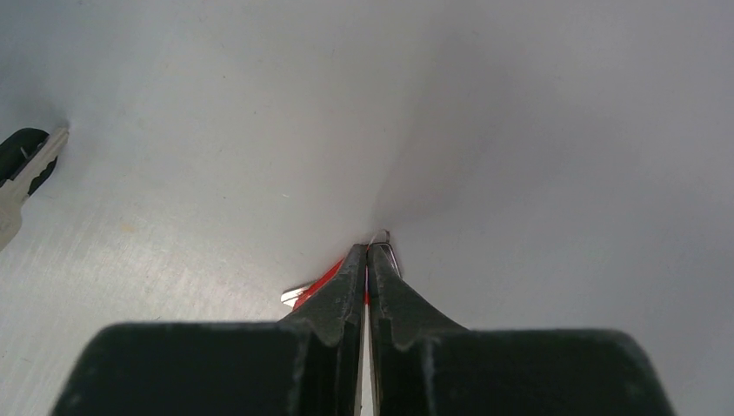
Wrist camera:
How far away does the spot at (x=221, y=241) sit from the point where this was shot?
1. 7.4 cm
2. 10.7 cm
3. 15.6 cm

3

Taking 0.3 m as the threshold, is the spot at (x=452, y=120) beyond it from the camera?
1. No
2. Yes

1

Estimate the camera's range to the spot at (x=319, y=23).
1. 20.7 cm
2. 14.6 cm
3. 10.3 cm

2

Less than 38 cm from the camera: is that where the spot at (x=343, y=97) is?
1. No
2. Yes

2

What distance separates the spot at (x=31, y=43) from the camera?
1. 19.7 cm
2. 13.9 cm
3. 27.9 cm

2

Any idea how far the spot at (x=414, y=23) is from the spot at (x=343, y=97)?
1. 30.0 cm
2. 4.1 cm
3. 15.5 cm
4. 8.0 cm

2

